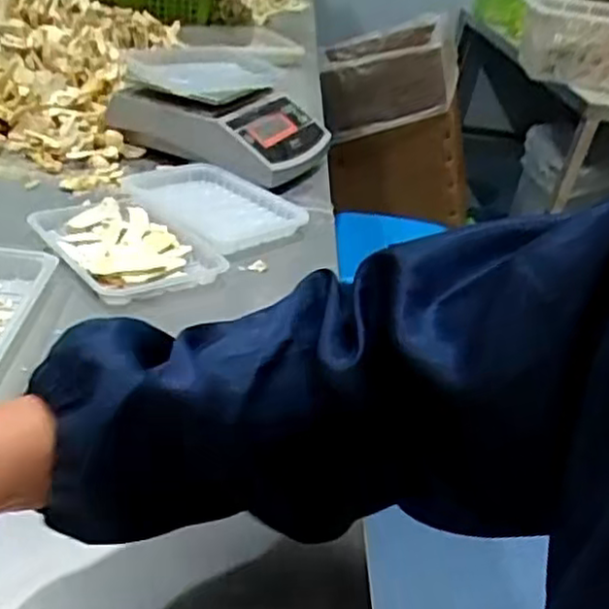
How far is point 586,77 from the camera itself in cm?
208.2

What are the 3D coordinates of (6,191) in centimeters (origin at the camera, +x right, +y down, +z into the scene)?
(-32.2, -12.0, 75.1)

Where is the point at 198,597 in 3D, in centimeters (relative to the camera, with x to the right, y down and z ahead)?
(-5.8, 16.0, 35.9)

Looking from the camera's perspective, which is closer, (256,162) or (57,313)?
(57,313)

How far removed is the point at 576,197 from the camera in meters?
2.21

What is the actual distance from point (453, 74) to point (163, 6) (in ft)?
3.39

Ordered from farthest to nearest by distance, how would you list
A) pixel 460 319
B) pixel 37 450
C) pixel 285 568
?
pixel 285 568, pixel 460 319, pixel 37 450

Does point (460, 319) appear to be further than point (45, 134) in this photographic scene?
No

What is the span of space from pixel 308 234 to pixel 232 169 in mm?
127

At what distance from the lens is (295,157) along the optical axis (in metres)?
0.91

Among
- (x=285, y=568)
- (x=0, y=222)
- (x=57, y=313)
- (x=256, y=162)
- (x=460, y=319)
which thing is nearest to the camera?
(x=460, y=319)

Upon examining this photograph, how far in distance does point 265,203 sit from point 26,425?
1.948ft

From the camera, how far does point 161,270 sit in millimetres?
635

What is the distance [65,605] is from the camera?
0.34 metres

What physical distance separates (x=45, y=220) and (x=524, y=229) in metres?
0.51

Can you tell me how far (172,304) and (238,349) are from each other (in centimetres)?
31.9

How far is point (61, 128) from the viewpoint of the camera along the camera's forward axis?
0.87 meters

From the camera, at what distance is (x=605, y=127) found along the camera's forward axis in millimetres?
2094

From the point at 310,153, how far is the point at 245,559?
0.64 meters

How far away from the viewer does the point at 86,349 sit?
0.25 metres

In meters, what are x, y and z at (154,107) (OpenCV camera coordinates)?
(-0.182, -0.232, 0.867)

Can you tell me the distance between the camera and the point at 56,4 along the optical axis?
1.04 metres

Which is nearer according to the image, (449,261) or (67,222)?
(449,261)
